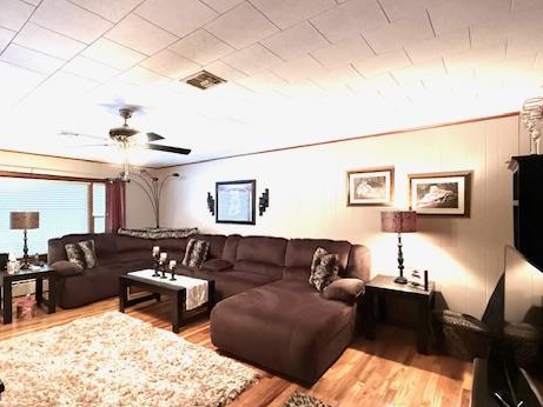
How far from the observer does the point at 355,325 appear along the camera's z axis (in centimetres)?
334

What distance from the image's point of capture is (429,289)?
3.25m

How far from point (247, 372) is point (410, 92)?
263cm

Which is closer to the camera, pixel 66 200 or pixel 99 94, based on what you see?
pixel 99 94

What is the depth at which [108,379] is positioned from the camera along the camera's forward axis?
7.27 ft

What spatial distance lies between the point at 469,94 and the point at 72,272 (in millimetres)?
4910

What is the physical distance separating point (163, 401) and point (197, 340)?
1.06 metres

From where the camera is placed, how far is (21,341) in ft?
8.90

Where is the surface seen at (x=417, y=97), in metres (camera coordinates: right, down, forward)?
(1.18, -0.88, 2.71)

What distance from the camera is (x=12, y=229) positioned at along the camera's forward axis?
13.4ft

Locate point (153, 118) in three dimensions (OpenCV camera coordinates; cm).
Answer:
(-120, -86, 293)

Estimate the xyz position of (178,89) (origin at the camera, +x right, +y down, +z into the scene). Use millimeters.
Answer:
(-738, -882, 2289)

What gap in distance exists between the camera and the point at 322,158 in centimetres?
443

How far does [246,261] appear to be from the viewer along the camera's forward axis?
4.62 meters

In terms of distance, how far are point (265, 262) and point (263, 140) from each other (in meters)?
1.77

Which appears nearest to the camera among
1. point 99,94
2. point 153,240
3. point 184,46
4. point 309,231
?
point 184,46

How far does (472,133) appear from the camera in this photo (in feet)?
11.3

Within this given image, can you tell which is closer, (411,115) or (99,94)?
(99,94)

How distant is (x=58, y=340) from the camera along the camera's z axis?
279 cm

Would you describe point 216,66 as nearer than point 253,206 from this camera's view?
Yes

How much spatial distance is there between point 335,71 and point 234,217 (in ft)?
11.6

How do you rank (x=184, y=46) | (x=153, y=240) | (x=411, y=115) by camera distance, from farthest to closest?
(x=153, y=240), (x=411, y=115), (x=184, y=46)

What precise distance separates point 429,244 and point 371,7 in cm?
287
